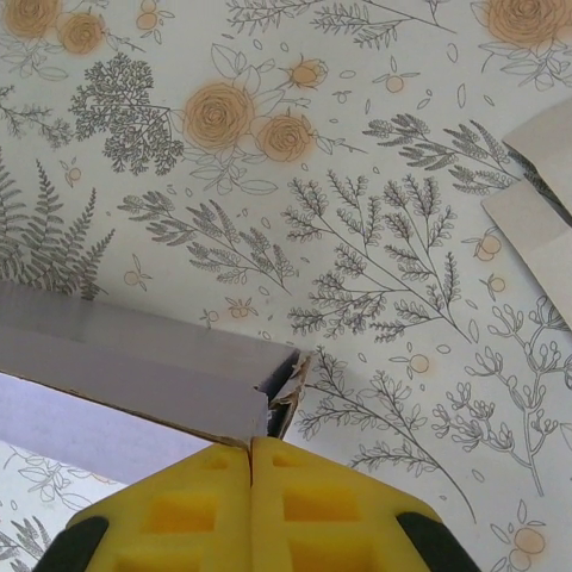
Moving sideways at a steady speed, the paper box @ <571, 249> would exit the picture slowest by heading which way, left or right?
left
For a narrow frame that holds only half the photo, left or right, which half should go in so the part of the paper box @ <571, 249> is excluded?
left
